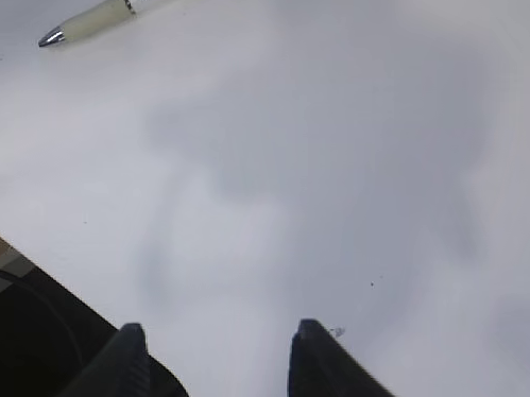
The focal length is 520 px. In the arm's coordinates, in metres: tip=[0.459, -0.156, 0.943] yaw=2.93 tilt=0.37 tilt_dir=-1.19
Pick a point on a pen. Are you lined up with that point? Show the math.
Pen: at (65, 32)
Going straight down, the gripper lands at: (272, 241)
Gap right in the image: about -0.113 m
Gap up in the image: about 0.111 m
Image right, in the arm's axes = (cos(yaw), sin(yaw)) = (cos(2.93), sin(2.93)) = (-0.978, 0.210)
Image up, in the arm's axes = (-sin(yaw), cos(yaw)) = (-0.210, -0.978)
Move = gap right * image right + gap up * image up = -0.113 * (-0.978, 0.210) + 0.111 * (-0.210, -0.978) = (0.087, -0.132) m
New position = tip + move = (0.459, -0.156) + (0.087, -0.132) = (0.546, -0.288) m
Length of the move = sqrt(0.087^2 + (-0.132)^2) = 0.158 m
Lined up (within 0.02 m)? 0.158 >= 0.02, so no
